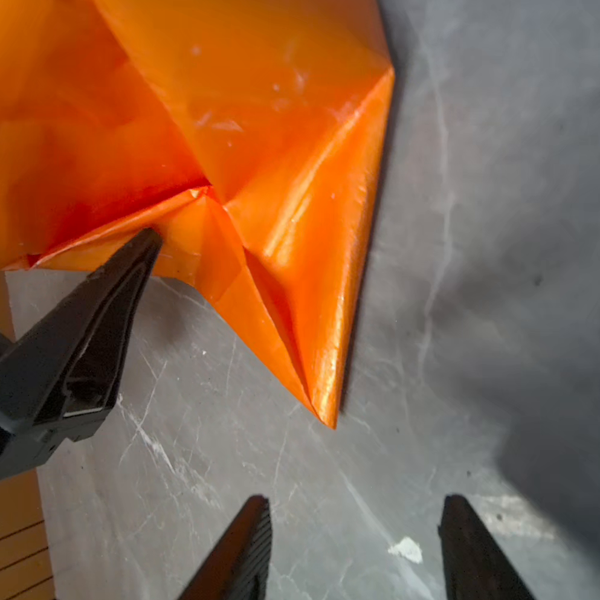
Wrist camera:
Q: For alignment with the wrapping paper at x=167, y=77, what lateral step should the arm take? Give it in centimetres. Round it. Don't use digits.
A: Four centimetres to the left.
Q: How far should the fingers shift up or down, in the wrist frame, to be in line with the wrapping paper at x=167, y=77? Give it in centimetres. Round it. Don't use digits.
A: Nine centimetres up.
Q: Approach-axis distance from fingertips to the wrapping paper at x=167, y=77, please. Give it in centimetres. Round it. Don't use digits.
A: Four centimetres.
